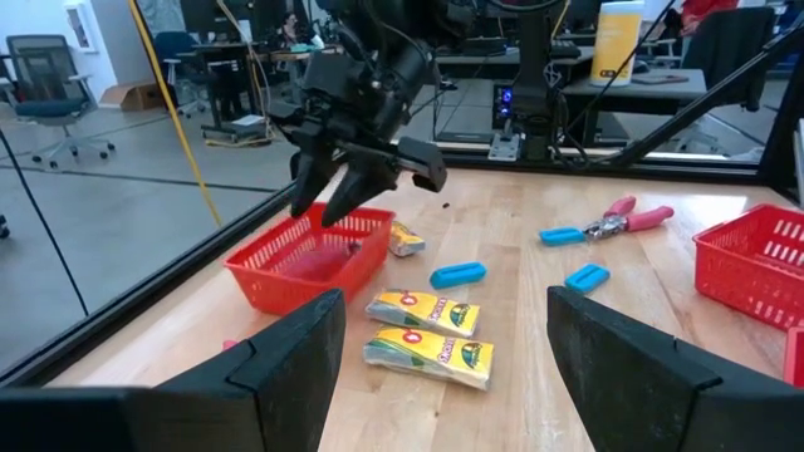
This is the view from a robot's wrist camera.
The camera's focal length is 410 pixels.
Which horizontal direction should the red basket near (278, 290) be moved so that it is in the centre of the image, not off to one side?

Right.

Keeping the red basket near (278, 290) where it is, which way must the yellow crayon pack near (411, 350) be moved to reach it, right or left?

Left.

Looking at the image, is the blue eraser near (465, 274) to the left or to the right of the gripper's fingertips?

Right.

